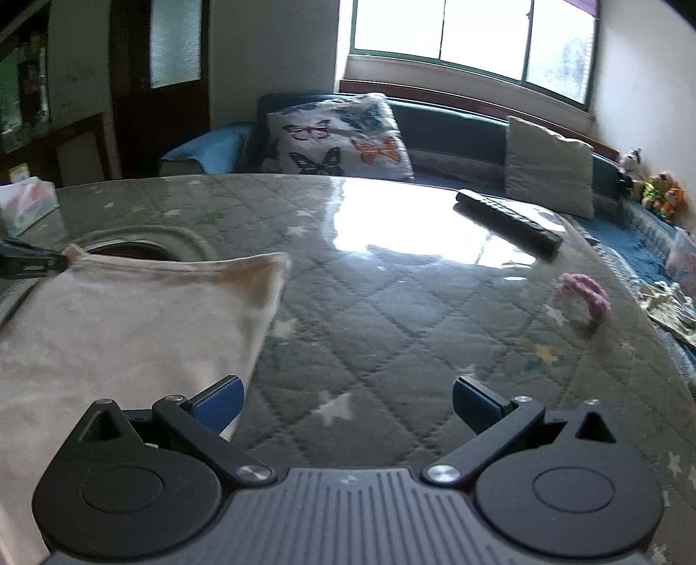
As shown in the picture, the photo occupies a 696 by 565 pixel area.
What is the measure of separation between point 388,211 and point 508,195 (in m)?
1.449

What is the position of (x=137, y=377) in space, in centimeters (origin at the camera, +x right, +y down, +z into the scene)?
(-13.5, 4.9, 17.2)

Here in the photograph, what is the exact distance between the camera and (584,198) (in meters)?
1.385

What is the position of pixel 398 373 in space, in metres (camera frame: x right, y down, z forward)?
(0.032, 0.045, 0.196)

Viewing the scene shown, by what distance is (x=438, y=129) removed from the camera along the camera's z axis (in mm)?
1477

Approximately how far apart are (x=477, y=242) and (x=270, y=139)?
134.4cm

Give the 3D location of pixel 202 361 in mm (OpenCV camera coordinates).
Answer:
(-90, 37, 185)

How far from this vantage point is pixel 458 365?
0.204 metres

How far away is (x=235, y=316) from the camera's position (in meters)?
0.217

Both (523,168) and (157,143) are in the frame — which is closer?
(523,168)

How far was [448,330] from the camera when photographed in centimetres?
22.9

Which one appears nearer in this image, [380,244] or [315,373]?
[315,373]

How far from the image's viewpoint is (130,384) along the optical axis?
0.166 m

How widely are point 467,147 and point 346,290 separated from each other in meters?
1.629

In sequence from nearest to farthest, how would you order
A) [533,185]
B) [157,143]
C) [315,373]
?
[315,373]
[533,185]
[157,143]

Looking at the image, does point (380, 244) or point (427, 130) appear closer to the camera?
point (380, 244)

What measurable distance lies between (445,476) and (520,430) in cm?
2.9

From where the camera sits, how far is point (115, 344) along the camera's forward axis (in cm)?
19.2

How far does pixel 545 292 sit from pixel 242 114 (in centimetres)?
191.1

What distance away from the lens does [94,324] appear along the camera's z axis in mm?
204

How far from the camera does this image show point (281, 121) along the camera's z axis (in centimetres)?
132.4

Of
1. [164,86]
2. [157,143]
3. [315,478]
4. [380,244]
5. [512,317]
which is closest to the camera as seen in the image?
[315,478]

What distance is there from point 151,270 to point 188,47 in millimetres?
2457
